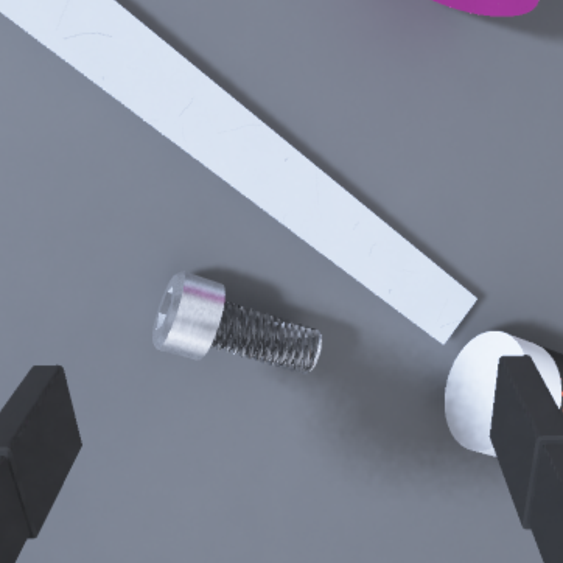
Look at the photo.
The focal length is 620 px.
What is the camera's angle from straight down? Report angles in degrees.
around 21°

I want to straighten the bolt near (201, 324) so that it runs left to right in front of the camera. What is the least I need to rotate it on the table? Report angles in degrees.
around 22°

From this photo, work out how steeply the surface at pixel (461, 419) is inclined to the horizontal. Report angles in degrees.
around 90°

